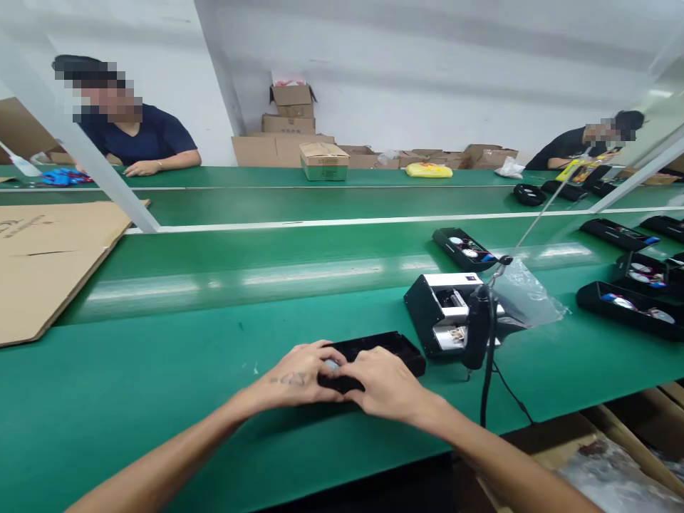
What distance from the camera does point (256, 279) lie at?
0.625m

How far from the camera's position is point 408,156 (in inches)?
116.95

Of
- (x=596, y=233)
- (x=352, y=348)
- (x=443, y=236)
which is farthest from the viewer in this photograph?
(x=596, y=233)

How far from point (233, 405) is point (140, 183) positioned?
1.464 meters

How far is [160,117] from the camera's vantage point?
1162mm

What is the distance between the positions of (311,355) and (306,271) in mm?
349

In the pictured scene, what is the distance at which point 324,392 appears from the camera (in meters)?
0.320

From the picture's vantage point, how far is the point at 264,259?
69.4 centimetres

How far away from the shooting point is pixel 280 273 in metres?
0.649

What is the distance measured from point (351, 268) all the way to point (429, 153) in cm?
352.2

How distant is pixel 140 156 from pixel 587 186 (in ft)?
8.777

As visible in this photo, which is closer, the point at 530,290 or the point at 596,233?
the point at 530,290

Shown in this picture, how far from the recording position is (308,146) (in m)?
1.219

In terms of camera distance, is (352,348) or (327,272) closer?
(352,348)

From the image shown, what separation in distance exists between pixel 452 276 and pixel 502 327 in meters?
0.215

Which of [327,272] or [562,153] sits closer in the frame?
[327,272]

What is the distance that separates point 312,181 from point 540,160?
6.348 feet

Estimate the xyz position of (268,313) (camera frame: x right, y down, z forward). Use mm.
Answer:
(-172, 176, 532)

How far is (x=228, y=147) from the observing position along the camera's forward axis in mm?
2167

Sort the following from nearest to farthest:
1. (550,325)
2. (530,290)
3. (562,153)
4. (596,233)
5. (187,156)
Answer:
(530,290) → (550,325) → (596,233) → (187,156) → (562,153)

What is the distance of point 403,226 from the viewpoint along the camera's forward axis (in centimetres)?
81.6

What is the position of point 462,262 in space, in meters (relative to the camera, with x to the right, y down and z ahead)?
(0.398, 0.028, 0.725)

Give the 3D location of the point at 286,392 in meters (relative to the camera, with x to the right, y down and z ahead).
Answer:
(-0.072, 0.235, 0.295)
